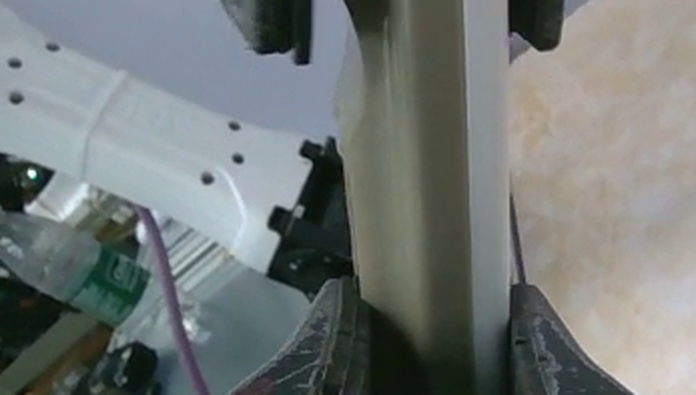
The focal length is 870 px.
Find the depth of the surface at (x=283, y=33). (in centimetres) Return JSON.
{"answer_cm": 10.5}
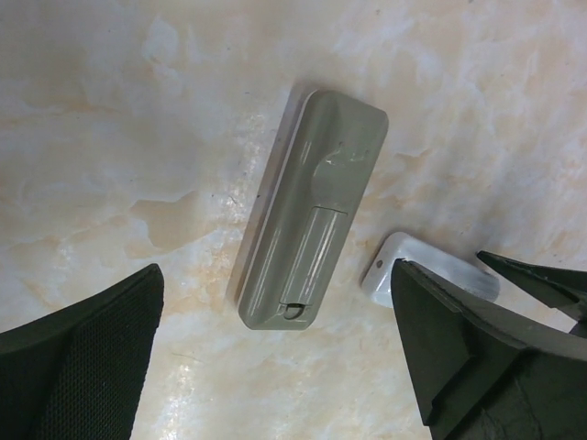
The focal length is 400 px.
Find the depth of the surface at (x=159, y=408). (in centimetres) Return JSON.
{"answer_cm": 22.9}
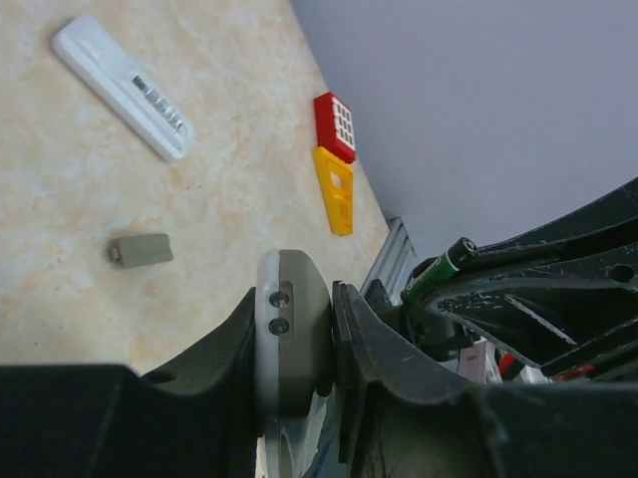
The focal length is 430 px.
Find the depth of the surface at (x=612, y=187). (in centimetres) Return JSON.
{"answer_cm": 71.5}
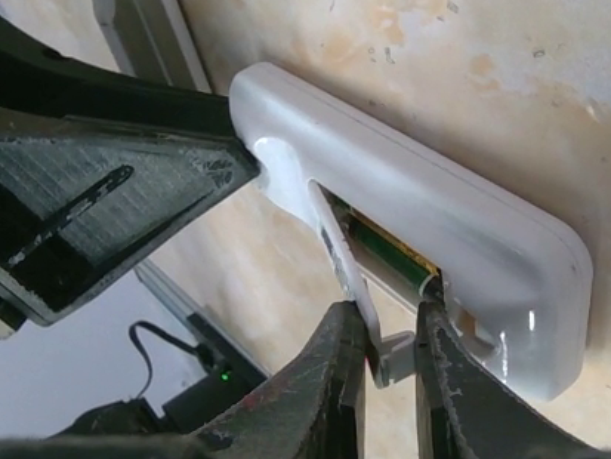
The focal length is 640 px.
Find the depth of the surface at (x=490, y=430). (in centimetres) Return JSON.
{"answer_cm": 7.3}
